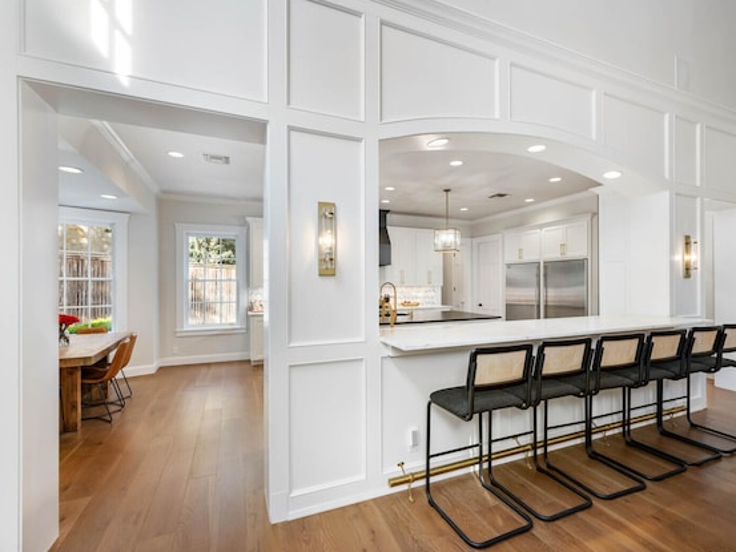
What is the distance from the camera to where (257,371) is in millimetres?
5640

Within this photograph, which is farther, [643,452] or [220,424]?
[220,424]

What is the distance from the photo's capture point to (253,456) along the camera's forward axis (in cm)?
291

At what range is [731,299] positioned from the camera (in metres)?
4.19

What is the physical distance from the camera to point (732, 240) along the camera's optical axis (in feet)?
13.6

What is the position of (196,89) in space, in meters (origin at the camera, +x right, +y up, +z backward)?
(-0.91, 0.99, -1.97)

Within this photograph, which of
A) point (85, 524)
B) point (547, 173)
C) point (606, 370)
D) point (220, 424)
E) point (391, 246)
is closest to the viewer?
point (85, 524)

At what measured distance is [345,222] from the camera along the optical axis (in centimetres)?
228

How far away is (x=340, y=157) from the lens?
2270 millimetres

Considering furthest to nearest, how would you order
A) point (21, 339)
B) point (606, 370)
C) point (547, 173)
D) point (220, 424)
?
point (547, 173)
point (220, 424)
point (606, 370)
point (21, 339)

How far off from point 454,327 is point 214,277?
478 centimetres

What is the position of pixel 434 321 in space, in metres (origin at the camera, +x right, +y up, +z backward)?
(0.83, -0.56, -4.38)

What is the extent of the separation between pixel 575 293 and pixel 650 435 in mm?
3163

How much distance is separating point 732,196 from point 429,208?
14.2ft

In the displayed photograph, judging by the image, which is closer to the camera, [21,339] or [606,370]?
[21,339]

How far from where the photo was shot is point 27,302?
1759mm

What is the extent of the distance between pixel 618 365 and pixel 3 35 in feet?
12.8

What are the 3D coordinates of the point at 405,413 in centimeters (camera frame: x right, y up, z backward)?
(26, -92, -240)

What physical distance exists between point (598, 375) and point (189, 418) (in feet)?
12.2

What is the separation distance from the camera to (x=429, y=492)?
2236 mm

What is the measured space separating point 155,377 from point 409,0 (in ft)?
18.3

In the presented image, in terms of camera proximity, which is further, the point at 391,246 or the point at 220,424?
the point at 391,246

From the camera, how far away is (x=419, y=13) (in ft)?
7.94
